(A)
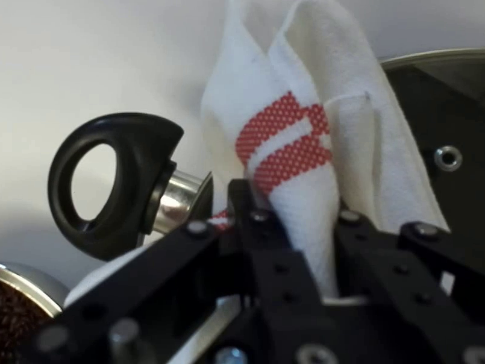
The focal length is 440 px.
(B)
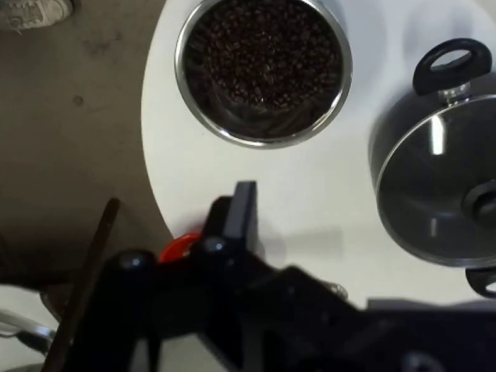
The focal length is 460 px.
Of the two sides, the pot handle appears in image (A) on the left.
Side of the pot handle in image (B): right.
